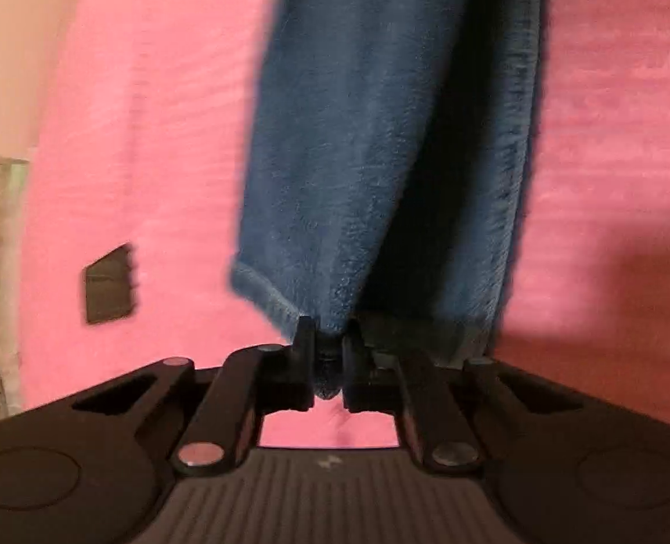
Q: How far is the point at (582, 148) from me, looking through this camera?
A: 0.15 metres
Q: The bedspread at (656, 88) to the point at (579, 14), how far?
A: 0.05 metres
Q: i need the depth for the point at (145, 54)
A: 0.42 metres
